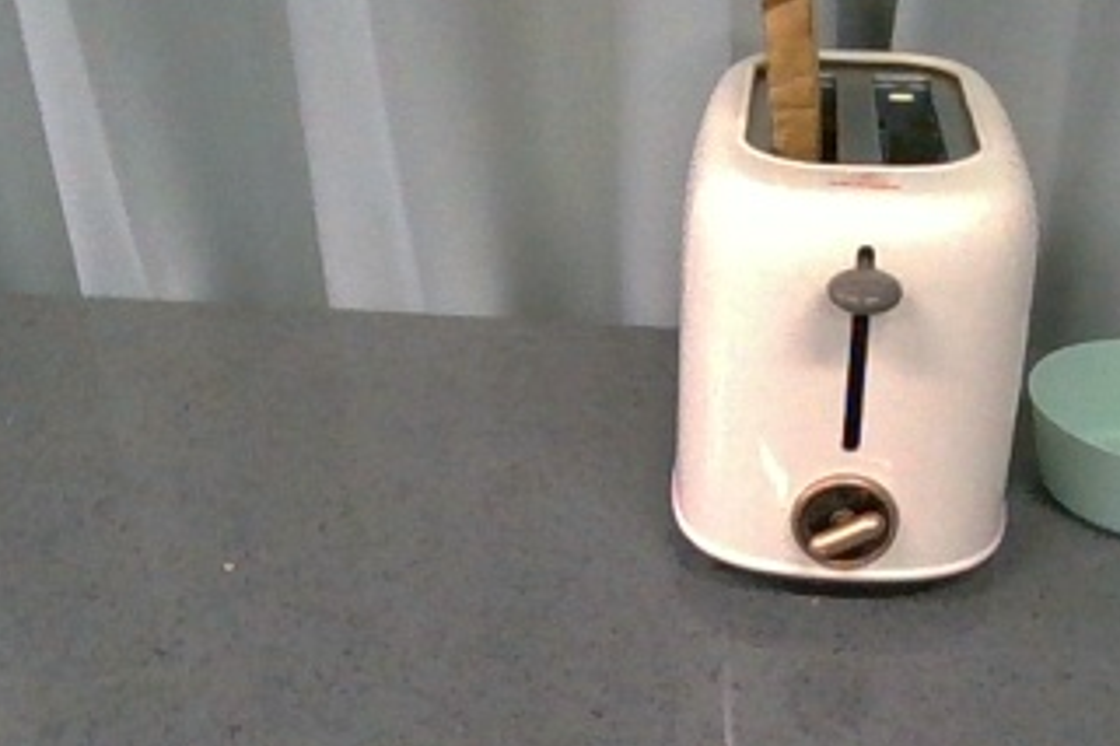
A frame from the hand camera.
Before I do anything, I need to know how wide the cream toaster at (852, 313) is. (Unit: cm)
12.3
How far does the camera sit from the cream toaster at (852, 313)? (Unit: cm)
46.9
